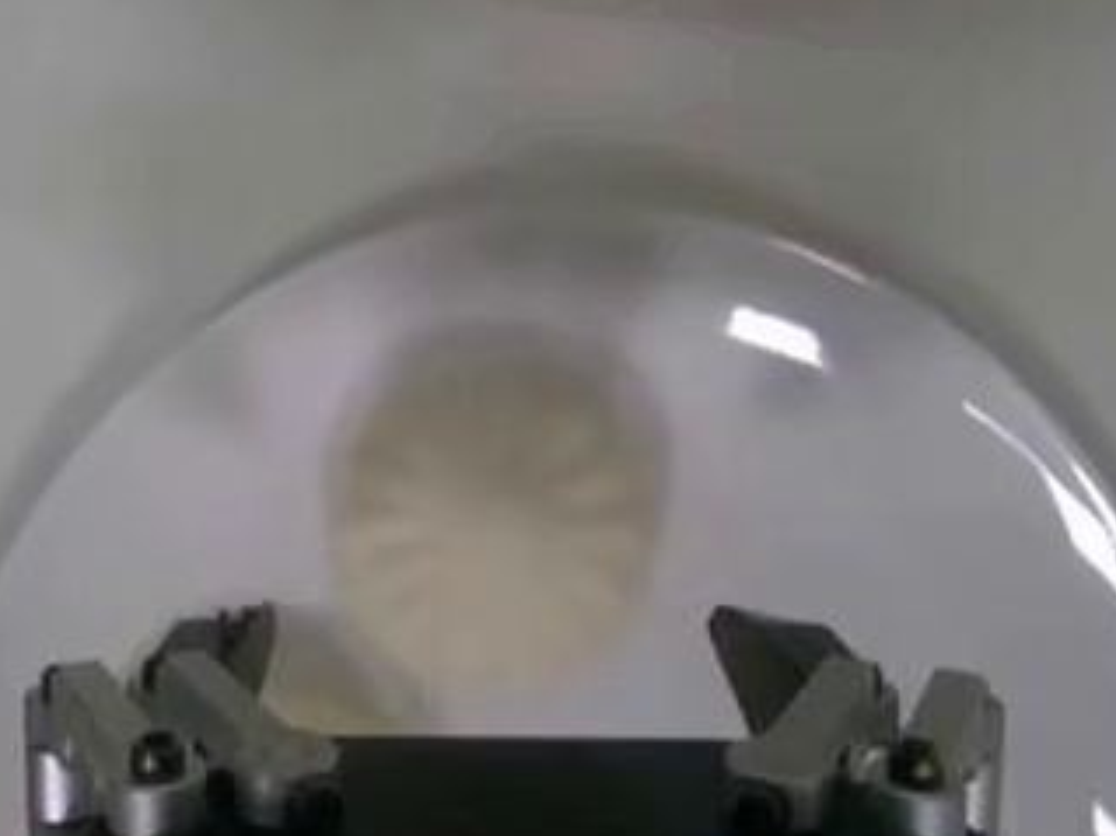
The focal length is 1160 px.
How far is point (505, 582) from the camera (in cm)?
29.4
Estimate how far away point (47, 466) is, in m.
0.295
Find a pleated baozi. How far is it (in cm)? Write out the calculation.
Position in the image: (498, 512)
Endpoints: (493, 327), (493, 697)
Size in the image = 697 - 327 = 370 px
Real size ≈ 9.3 cm
Distance from the camera = focal length * real size / size in the image = 1160 * 9.3 / 370 = 29.2 cm
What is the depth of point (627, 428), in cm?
29.9
